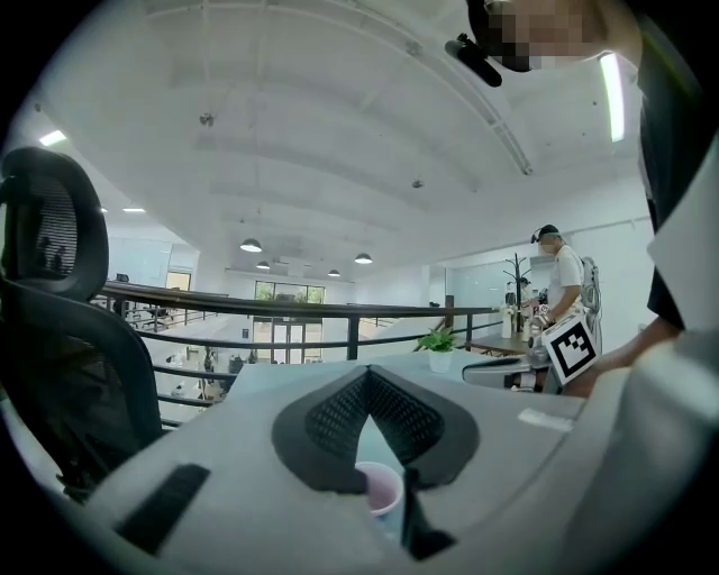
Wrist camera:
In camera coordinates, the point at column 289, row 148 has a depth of 2388 mm.
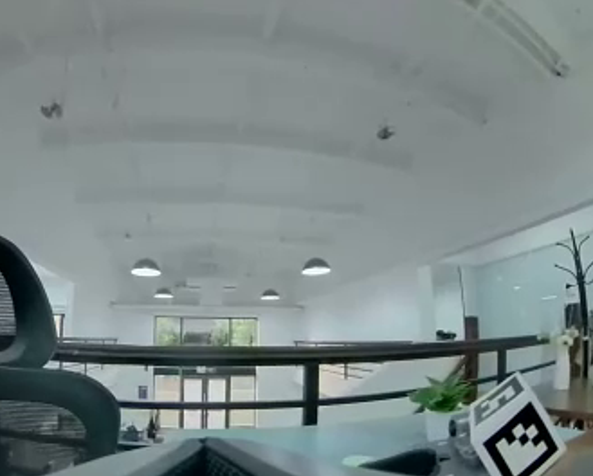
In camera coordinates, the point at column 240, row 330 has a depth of 5930 mm.
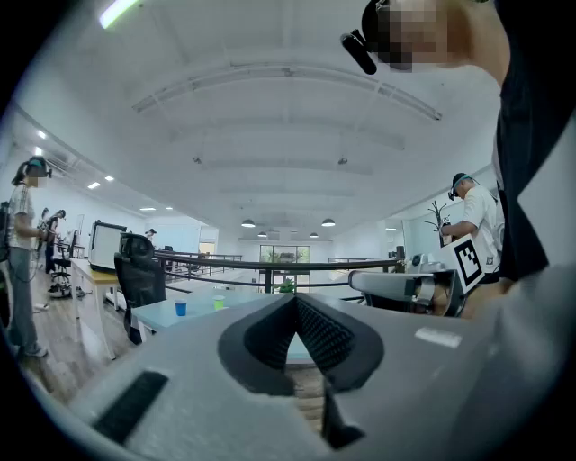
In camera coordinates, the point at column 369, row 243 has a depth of 4302 mm.
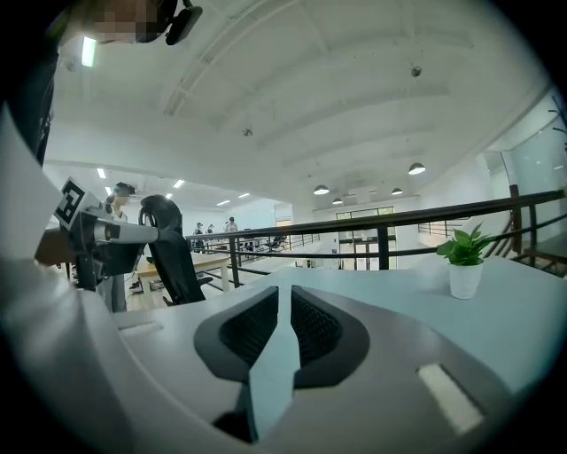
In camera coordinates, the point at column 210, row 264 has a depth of 1076 mm.
